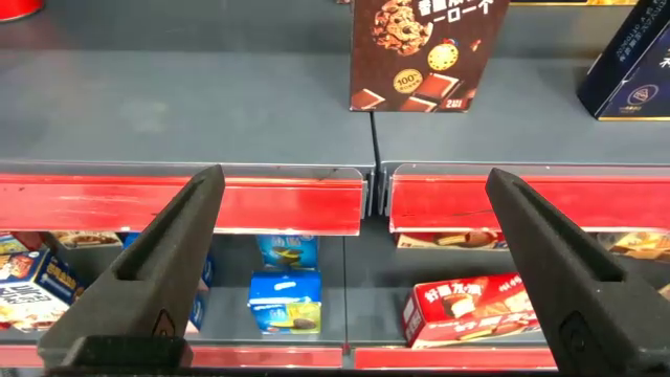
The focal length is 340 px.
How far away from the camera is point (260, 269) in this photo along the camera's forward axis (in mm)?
588

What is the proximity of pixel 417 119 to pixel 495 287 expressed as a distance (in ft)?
1.080

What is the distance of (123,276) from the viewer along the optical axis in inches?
2.99

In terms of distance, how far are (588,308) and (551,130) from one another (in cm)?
19.9

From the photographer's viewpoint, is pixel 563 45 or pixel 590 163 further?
pixel 563 45

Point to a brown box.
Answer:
(429, 52)

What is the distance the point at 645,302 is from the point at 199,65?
0.320m

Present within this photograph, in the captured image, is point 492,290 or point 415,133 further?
point 492,290

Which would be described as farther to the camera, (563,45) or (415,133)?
(563,45)

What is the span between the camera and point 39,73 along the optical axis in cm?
28.7

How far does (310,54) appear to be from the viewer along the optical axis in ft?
1.012

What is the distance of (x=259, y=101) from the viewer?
26.3cm

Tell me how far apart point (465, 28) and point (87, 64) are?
1.020ft

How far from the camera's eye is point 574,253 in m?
0.083

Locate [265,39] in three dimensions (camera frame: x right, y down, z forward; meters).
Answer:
(-0.066, -0.144, 0.327)

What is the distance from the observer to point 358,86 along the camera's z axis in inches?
9.14

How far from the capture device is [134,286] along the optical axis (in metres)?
0.072

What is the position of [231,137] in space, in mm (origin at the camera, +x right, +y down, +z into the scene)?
(-70, -35, 235)
